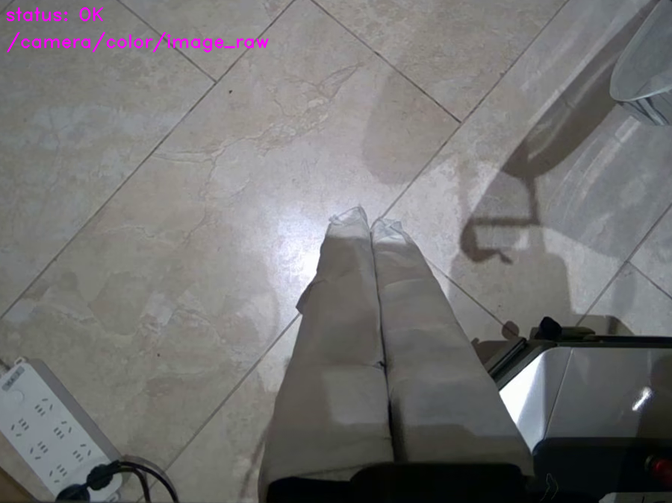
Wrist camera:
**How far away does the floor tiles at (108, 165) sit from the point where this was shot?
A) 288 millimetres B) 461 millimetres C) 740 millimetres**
C

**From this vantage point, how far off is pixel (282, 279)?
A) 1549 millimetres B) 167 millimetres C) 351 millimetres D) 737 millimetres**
D

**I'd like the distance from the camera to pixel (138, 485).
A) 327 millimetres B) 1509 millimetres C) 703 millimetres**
C

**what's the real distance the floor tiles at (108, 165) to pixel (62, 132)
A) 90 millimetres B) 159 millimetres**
A

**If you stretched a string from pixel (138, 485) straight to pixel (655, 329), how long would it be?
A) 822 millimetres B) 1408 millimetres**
A

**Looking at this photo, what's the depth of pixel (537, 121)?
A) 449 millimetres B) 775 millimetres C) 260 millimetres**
B

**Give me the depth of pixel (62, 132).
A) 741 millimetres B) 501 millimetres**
A

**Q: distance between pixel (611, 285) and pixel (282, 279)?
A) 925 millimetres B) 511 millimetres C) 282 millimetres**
B

